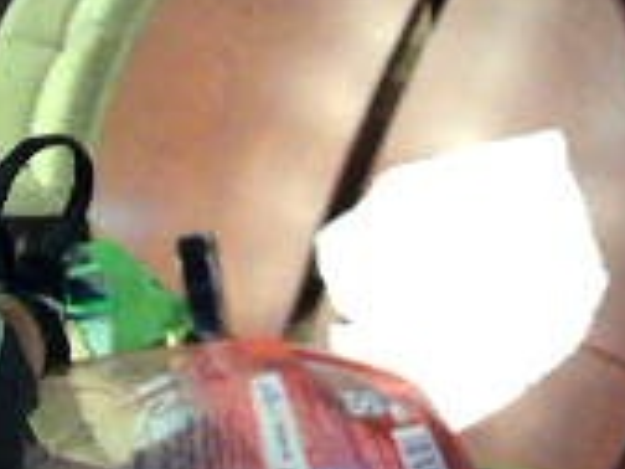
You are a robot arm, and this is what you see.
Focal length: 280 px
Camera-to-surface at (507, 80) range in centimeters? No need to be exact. About 24 cm
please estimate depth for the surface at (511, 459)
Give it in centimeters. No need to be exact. About 24 cm
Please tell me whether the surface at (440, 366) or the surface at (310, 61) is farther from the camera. The surface at (310, 61)
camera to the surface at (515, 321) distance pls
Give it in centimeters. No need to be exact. About 24 cm
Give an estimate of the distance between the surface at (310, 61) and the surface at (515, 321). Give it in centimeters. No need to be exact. About 38 cm
